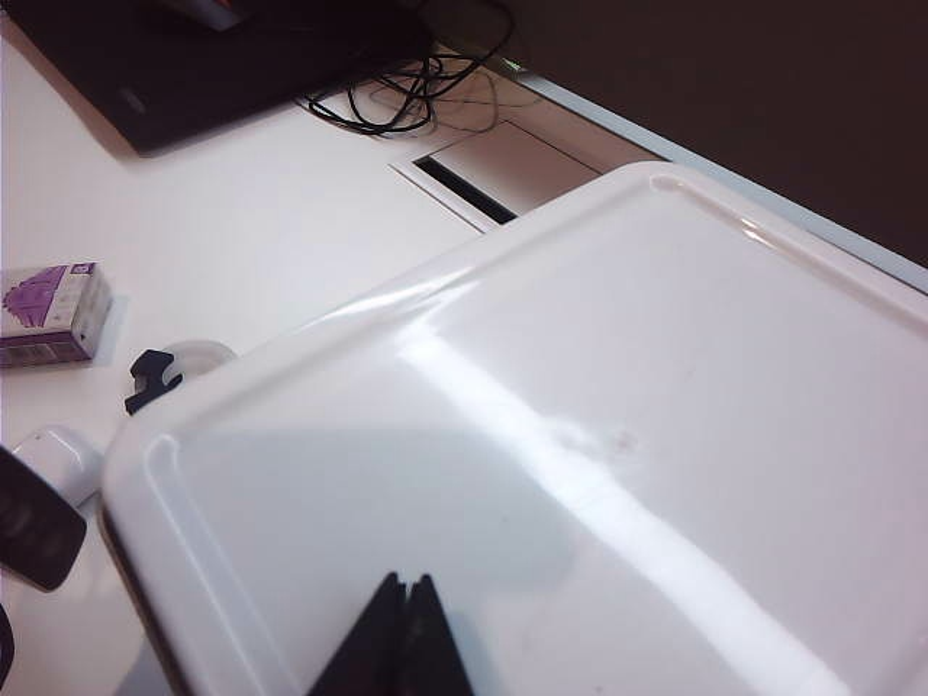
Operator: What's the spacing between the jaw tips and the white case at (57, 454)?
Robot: 26.1 cm, roughly.
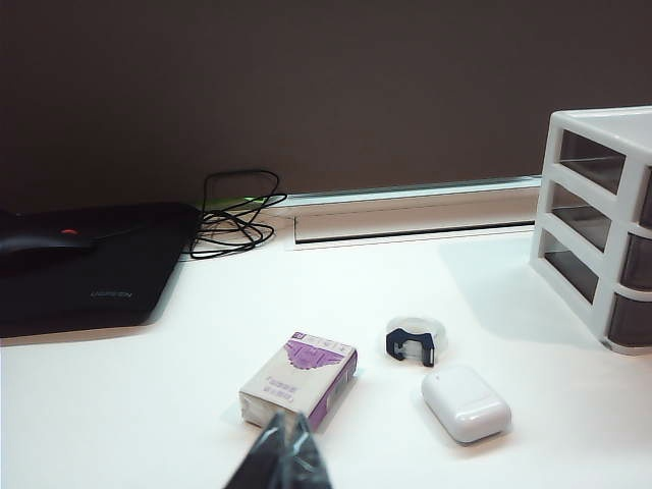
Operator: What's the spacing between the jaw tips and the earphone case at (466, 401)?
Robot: 23.1 cm, roughly.
